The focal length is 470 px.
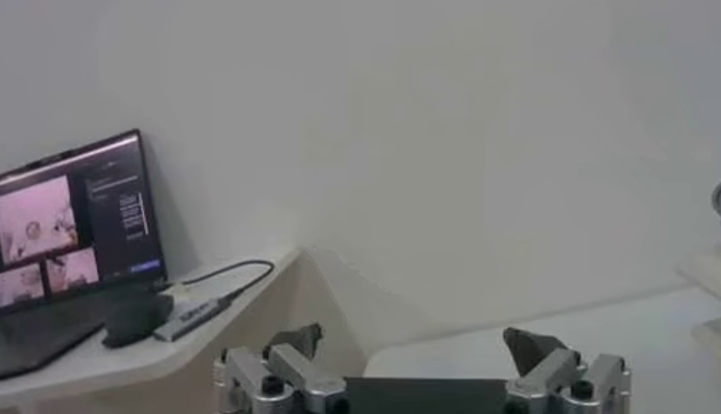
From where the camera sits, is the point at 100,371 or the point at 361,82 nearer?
the point at 100,371

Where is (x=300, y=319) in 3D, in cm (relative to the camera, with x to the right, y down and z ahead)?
(-9.9, 18.7, 78.9)

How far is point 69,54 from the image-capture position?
31.17 inches

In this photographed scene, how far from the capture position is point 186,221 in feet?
2.630

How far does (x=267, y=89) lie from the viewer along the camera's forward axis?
0.725 metres

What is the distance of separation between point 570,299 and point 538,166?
20.5cm

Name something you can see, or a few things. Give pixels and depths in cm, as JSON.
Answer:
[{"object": "laptop", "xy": [62, 224], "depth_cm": 80.8}]

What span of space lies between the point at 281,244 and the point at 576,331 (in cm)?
46.1

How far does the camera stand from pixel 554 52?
620 millimetres

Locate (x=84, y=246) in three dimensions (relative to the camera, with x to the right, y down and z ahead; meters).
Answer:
(-0.447, 0.065, 0.795)

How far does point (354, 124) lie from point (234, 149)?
0.198m

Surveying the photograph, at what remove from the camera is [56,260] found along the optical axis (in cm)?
80.6

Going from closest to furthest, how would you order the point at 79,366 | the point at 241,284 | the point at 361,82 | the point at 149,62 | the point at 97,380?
the point at 97,380 → the point at 79,366 → the point at 241,284 → the point at 361,82 → the point at 149,62

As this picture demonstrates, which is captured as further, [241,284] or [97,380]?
[241,284]

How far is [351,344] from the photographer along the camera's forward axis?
0.777 metres

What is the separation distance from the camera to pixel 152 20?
747 mm

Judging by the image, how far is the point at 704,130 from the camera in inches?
23.37

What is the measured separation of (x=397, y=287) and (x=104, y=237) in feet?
1.573
